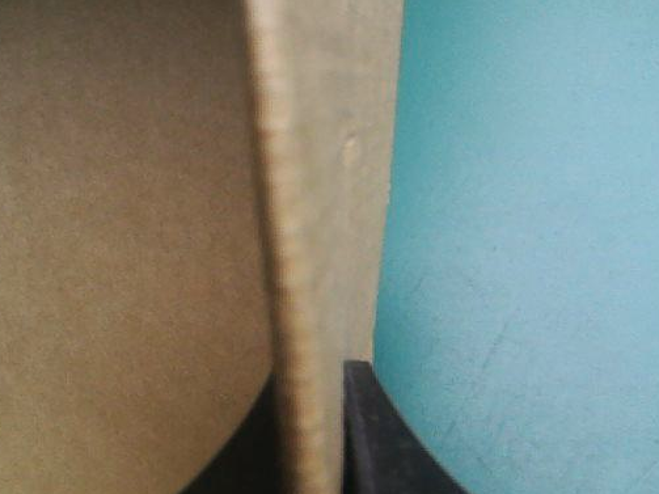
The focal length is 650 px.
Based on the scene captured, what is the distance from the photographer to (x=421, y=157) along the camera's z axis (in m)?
0.346

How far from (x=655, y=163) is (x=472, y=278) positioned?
10.8 centimetres

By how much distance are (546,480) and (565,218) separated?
0.410 ft

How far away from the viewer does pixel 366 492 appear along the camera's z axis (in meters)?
0.078

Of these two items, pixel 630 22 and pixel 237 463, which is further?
pixel 630 22

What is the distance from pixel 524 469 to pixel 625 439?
0.047 meters

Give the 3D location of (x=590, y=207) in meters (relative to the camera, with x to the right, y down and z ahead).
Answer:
(0.130, -0.020, 0.328)

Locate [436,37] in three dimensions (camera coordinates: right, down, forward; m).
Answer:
(0.060, -0.117, 0.362)

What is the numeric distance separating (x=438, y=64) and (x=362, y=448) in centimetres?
30.3

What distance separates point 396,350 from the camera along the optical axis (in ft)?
1.053

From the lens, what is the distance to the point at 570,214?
12.94 inches

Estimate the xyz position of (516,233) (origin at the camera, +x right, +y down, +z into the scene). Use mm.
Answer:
(94, -7, 329)

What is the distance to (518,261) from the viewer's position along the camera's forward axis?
1.068 ft

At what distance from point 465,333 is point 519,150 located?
0.100m

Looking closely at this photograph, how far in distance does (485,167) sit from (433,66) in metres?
0.065

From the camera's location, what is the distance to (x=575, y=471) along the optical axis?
0.976ft

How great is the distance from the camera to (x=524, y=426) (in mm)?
305

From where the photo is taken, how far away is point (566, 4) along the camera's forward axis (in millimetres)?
355

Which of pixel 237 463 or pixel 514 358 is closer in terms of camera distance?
pixel 237 463

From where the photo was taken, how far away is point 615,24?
1.142ft
